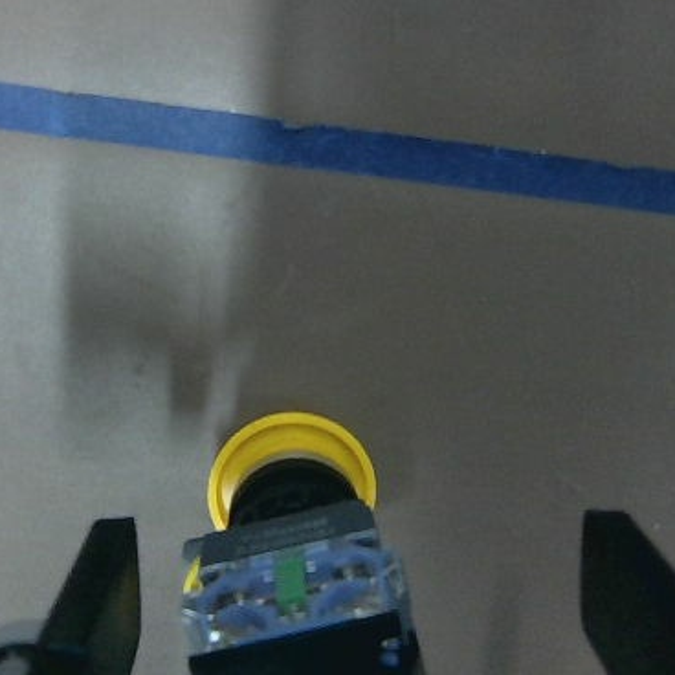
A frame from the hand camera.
Checking: how far is the yellow cap from my camera right now (m)?

0.192 m

Before grasping the yellow cap, does the gripper need to go left? True or false?

True

